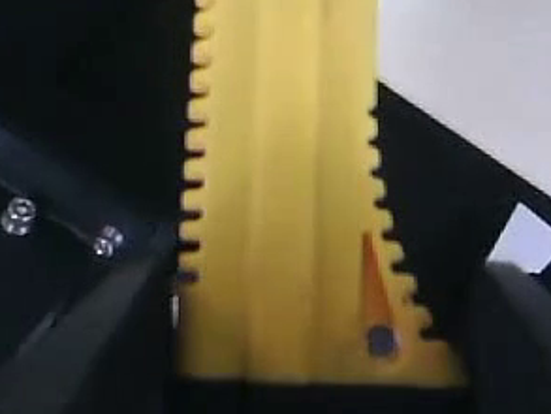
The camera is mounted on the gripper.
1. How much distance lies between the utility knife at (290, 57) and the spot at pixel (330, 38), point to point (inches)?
About 0.2in apart.
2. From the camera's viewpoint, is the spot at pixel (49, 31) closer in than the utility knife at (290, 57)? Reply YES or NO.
NO
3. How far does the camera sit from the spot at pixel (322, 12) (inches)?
The spot at pixel (322, 12) sits about 4.1in away.
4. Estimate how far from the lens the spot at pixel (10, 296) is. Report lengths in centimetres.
25.9cm or so.
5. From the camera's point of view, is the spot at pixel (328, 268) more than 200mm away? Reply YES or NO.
NO
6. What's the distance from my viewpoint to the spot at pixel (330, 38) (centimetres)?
Approximately 10.4cm.
